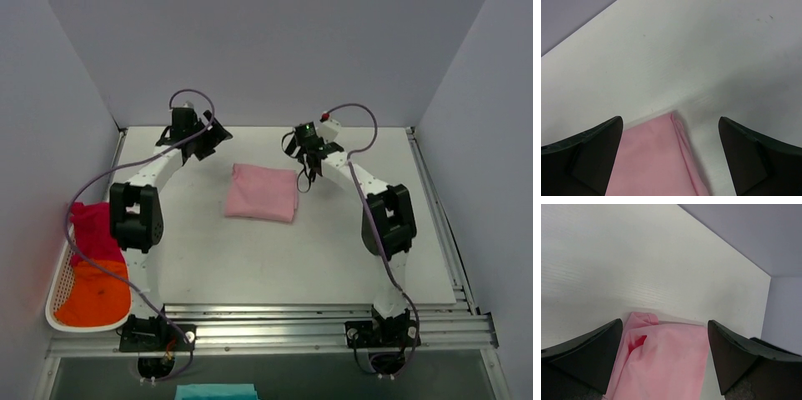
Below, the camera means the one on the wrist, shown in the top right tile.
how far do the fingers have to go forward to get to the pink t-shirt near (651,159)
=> Estimated 1.1 cm.
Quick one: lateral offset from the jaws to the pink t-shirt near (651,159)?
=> 2.9 cm left.
